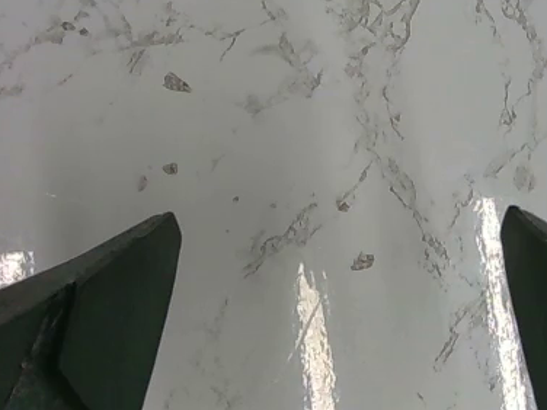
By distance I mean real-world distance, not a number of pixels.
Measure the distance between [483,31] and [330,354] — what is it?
16.7 cm

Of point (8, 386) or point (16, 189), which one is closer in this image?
point (8, 386)

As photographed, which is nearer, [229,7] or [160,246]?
[160,246]

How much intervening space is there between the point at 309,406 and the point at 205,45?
5.81 inches

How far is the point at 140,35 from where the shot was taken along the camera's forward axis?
0.223m

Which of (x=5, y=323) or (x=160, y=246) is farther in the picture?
(x=160, y=246)

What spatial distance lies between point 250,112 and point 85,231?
76 mm

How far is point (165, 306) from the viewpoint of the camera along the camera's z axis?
146mm

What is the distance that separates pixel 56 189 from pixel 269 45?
9.9cm

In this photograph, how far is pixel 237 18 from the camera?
233 mm

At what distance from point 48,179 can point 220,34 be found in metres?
0.085

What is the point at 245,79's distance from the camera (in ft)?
0.760

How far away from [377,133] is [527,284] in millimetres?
128

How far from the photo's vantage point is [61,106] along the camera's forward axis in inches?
8.44

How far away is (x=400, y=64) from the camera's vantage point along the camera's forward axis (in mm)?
250

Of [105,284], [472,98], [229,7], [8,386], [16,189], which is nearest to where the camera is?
[8,386]

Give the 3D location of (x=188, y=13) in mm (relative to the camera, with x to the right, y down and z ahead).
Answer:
(-34, -77, 228)

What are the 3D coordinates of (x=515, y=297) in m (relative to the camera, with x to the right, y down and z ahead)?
(0.060, 0.023, 0.137)

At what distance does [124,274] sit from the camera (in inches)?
4.71

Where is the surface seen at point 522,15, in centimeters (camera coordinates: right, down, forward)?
(12.6, -9.6, 26.9)

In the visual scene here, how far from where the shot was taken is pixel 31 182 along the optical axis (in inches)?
8.27

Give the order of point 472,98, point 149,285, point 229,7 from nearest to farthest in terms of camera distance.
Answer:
point 149,285
point 229,7
point 472,98

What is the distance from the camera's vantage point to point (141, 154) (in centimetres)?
22.0
